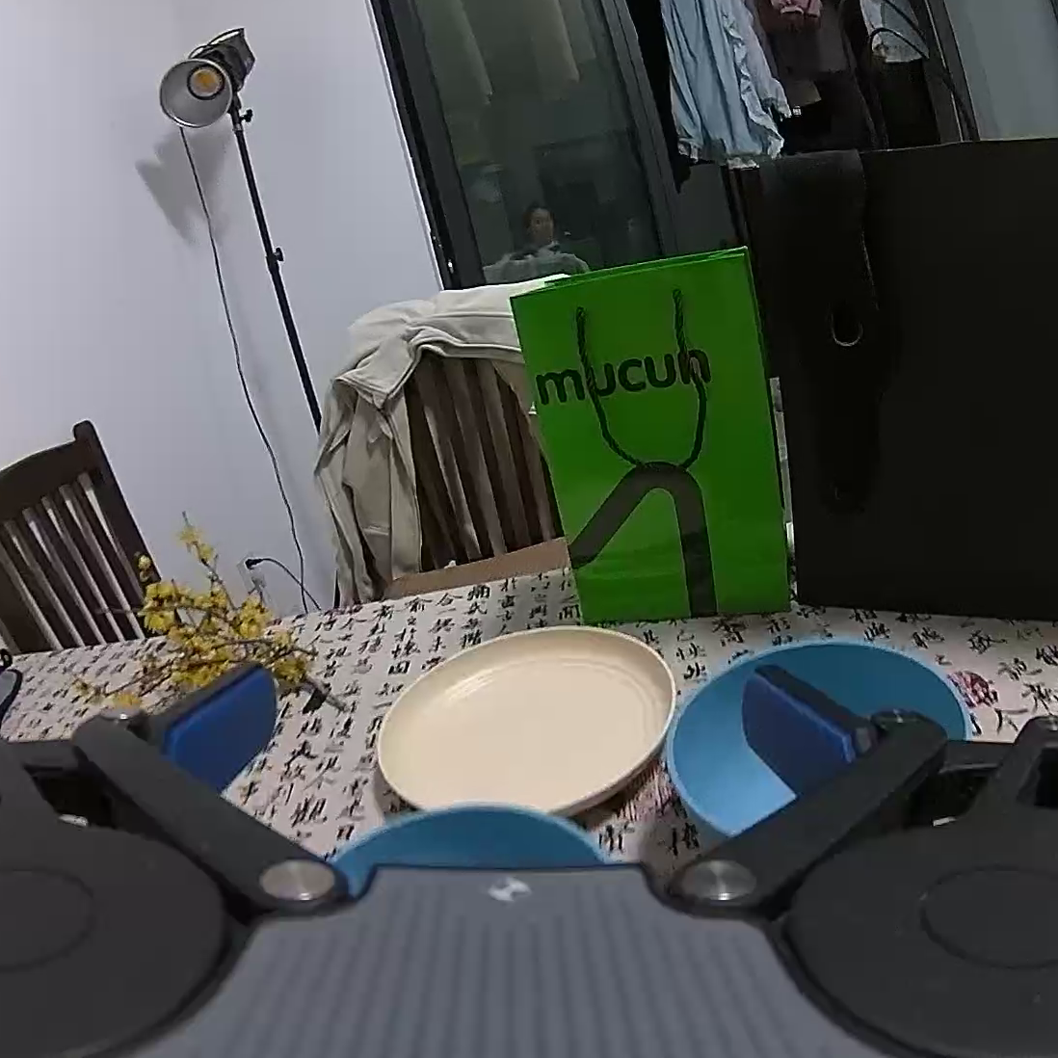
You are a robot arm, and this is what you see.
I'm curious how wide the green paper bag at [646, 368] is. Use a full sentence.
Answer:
The green paper bag at [646, 368] measures 6.8 in across.
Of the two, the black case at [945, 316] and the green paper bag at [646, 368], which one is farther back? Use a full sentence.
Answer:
As for the black case at [945, 316] and the green paper bag at [646, 368], the farther away is the green paper bag.
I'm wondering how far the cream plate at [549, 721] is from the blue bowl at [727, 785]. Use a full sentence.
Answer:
Measured in 3D, the distance from the blue bowl at [727, 785] to the cream plate at [549, 721] is 6.5 in.
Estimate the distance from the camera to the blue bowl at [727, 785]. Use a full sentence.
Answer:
Along the camera's viewing axis, the blue bowl at [727, 785] is 13.6 in out.
